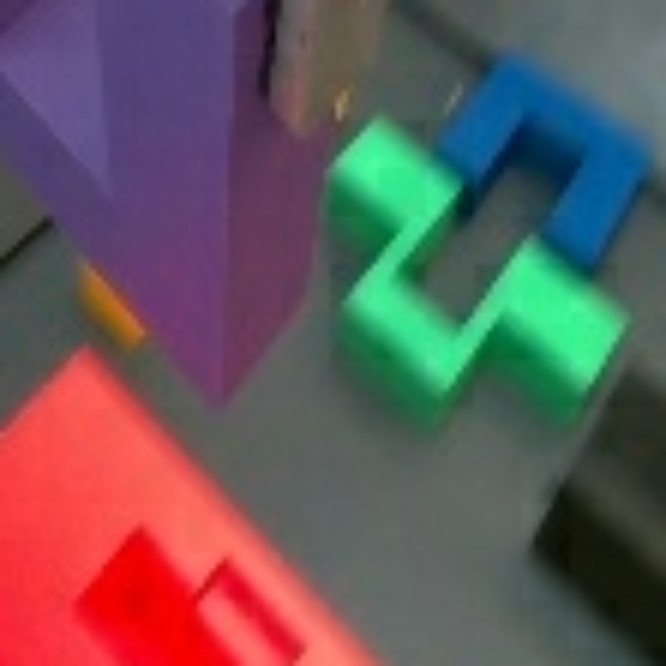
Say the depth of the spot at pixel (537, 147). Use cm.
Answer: 60.2 centimeters
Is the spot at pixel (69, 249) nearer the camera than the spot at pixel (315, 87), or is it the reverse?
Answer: the spot at pixel (315, 87)
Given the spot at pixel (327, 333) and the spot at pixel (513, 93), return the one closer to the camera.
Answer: the spot at pixel (327, 333)
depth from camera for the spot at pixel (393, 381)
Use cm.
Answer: 49.9 centimeters
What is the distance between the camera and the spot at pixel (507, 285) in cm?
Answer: 52.0 centimeters
